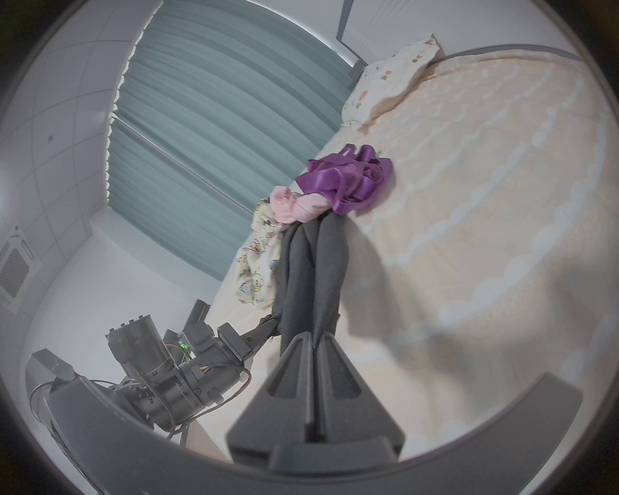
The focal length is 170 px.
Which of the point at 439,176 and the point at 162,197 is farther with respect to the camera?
the point at 162,197

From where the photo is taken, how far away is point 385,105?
40.4 cm

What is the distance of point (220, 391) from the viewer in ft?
0.436

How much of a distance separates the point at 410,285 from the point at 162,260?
10.423 feet

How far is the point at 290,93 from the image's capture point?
3.486 ft

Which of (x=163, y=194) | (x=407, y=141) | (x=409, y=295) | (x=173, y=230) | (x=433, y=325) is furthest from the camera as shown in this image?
(x=173, y=230)

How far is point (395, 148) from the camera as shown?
27.1 cm

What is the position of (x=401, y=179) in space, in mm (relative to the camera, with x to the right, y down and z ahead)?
(136, -101, 217)

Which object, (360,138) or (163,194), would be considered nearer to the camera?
(360,138)

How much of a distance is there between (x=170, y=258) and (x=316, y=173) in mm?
3048

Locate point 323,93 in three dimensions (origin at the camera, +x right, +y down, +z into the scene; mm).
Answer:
(117, -1268, 1073)

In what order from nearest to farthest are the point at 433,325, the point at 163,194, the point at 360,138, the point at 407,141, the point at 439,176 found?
the point at 433,325, the point at 439,176, the point at 407,141, the point at 360,138, the point at 163,194

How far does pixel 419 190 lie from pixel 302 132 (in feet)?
4.782

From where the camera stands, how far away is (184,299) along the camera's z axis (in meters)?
2.292

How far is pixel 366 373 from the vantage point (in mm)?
117

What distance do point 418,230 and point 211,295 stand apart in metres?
3.041

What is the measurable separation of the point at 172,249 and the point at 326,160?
3051 millimetres

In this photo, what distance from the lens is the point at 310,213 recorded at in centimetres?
28.5

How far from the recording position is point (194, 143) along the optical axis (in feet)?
4.246

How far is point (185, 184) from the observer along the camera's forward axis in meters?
1.584

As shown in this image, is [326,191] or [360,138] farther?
[360,138]

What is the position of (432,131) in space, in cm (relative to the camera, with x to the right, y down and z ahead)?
(20.6, -19.4, 20.4)

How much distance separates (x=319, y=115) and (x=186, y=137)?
1.316 m
